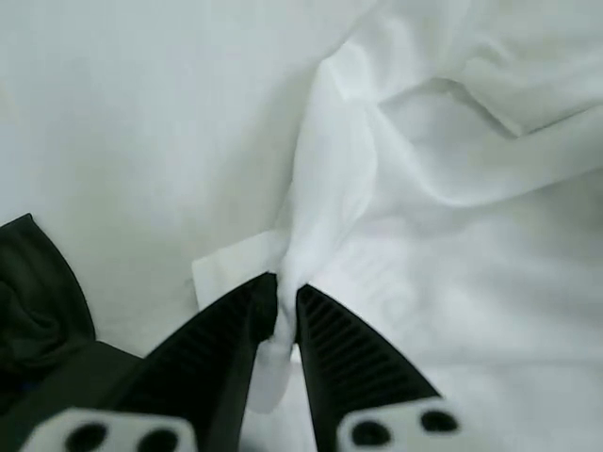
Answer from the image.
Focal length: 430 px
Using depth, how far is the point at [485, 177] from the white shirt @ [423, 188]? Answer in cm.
2.3 cm.
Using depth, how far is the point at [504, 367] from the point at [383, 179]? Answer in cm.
9.4 cm.
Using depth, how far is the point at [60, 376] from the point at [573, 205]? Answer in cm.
23.3 cm.
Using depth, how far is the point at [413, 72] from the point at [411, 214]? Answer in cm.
5.6 cm.
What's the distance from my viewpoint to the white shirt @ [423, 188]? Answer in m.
0.171 m.
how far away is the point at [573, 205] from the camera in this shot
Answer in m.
0.170 m.
